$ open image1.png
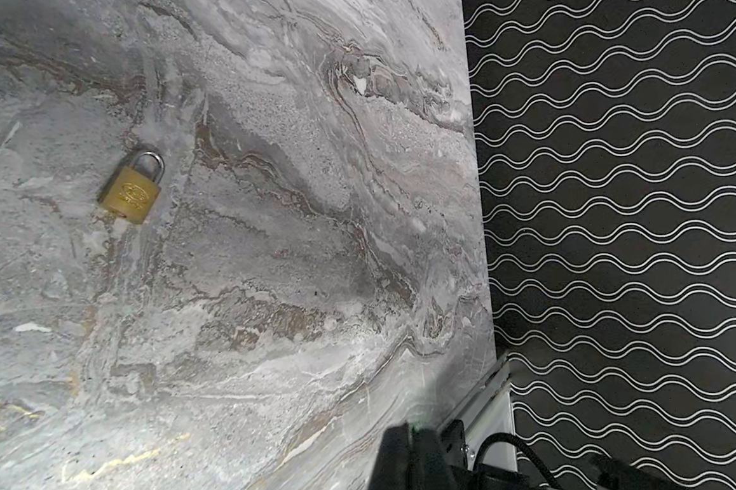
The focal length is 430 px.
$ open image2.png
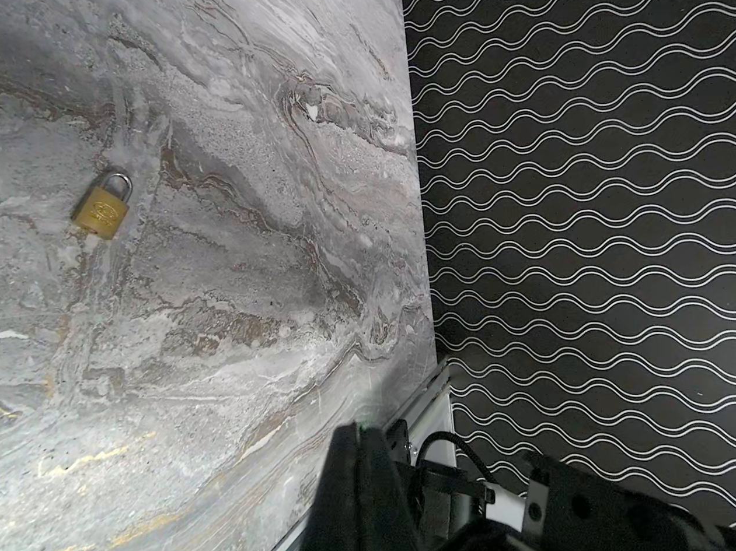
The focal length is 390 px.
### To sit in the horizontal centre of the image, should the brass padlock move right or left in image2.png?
right

